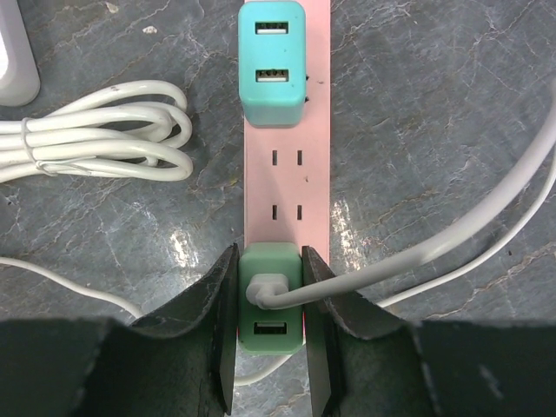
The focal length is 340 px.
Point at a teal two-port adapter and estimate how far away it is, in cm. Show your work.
Position in the image: (273, 67)
Edge pixels: (239, 64), (305, 64)
Span in the image = 305 - 239 = 66 px
Physical span ≈ 2.5 cm
Distance from the camera = focal length × physical span / span in the image = 340 × 2.5 / 66 = 12.9 cm
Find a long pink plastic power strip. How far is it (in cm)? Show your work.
Position in the image: (287, 160)
Edge pixels: (244, 131), (329, 131)
Span in the image = 329 - 244 = 85 px
Physical span ≈ 4.3 cm
Distance from the camera = focal length × physical span / span in the image = 340 × 4.3 / 85 = 17.2 cm
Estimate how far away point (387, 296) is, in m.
0.203
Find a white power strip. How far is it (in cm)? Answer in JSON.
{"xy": [20, 84], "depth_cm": 18.0}
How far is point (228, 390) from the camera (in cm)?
9.2
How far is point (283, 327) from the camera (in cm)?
12.9
